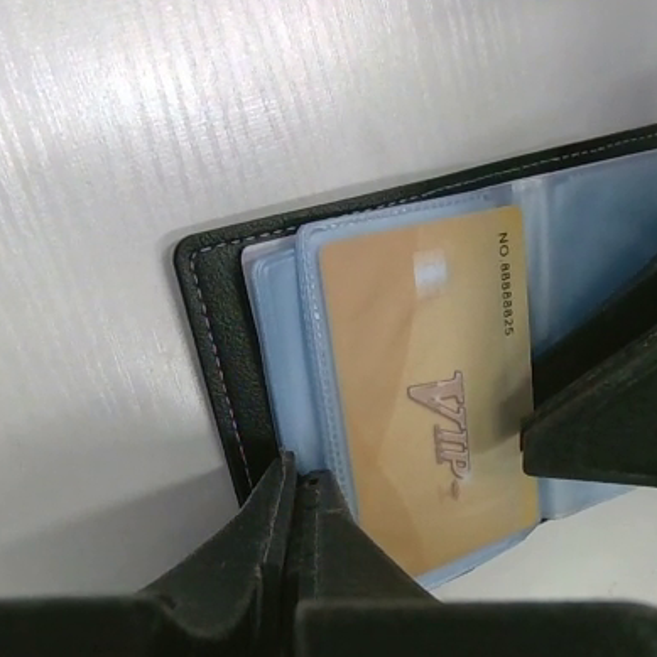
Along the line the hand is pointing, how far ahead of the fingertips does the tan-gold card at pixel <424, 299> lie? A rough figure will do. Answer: 3 centimetres from the fingertips.
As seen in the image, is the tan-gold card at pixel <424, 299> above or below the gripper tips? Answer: In the image, the tan-gold card at pixel <424, 299> is above the gripper tips.
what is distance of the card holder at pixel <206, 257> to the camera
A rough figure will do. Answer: Close to 13 centimetres.
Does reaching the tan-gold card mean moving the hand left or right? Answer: Confirmed: right.
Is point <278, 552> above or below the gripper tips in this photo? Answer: Point <278, 552> appears below the gripper tips in the photo.
